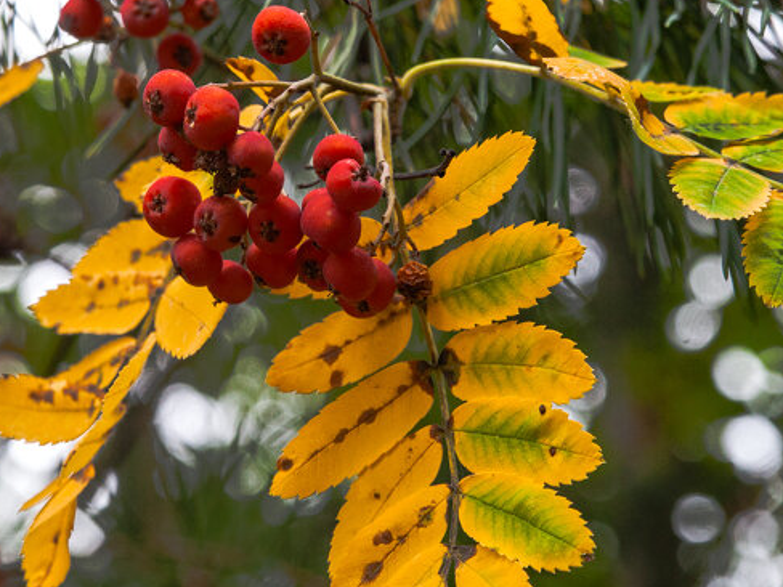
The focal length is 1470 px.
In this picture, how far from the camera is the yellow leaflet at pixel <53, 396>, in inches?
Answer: 9.8
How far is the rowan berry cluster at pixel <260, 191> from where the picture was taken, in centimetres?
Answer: 24.3
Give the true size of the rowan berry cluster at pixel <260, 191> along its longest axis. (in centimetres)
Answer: 4.9
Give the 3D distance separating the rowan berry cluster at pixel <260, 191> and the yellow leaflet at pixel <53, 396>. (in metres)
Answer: 0.050
